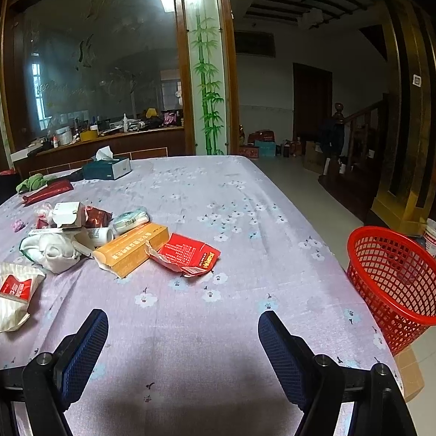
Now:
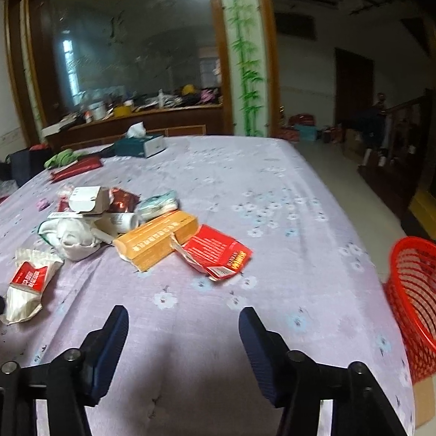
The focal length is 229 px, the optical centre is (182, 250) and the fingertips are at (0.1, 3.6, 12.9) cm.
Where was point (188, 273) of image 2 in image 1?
[164, 276]
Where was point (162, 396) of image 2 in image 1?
[155, 381]
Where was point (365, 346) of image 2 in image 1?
[334, 319]
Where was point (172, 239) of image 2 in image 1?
[148, 246]
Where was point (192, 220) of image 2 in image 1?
[164, 230]
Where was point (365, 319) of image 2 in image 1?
[331, 298]
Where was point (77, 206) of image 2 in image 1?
[60, 219]
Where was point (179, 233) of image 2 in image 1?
[152, 242]
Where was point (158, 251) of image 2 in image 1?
[134, 259]
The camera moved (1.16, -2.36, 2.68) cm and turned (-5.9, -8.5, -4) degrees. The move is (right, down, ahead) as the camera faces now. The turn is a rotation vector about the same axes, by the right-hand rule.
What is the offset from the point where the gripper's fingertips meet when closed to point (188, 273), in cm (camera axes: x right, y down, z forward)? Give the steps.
Match in image 1: (164, 276)
Lens distortion: small
With the camera's turn undone = (164, 276) rotated by (5.9, 8.5, 4) degrees = (197, 252)
Disparity in y = 252 - 273 = -21 px
Pixels from centre = 252 - 250 = 2 px
Depth = (focal length · move down - pixels from centre · move ahead) / disparity = (229 · (-2.36) - 2 · 2.68) / (-21) = (-540.44 - 5.36) / (-21) = -545.8 / (-21) = 26.0 cm
Right of the camera = (x - centre x) · depth / focal length = (188 - 182) · 26.0 / 229 = 0.7 cm
Down from the camera = (y - centre y) · depth / focal length = (273 - 250) · 26.0 / 229 = 2.6 cm
Offset = (right, down, depth) - fingertips = (0.7, 2.6, 26.0) - (0.1, 3.6, 12.9) = (0.6, -1.0, 13.1) cm
Would closing now pinch that exact spot? no
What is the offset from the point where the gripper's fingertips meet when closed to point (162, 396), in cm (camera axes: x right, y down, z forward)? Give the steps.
Match in image 1: (155, 381)
Lens distortion: too large to triangulate
Estimated depth ≈ 15.2 cm
Right of the camera ≈ -1.6 cm
Down from the camera ≈ 11.4 cm
Offset = (right, down, depth) - fingertips = (-1.6, 11.4, 15.2) - (0.1, 3.6, 12.9) = (-1.7, 7.8, 2.3) cm
Would closing now pinch that exact spot? no
